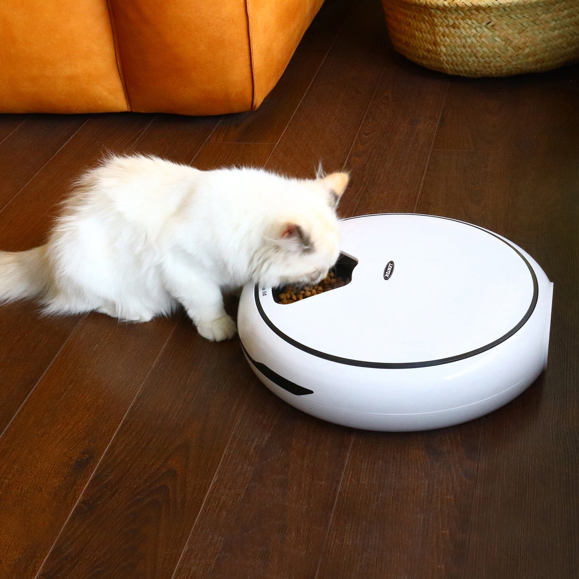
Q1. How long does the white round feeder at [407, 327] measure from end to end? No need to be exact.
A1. around 30 cm

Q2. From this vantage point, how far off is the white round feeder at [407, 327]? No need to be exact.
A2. The white round feeder at [407, 327] sits about 92 cm away.

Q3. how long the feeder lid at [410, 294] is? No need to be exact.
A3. Somewhere around 27 cm.

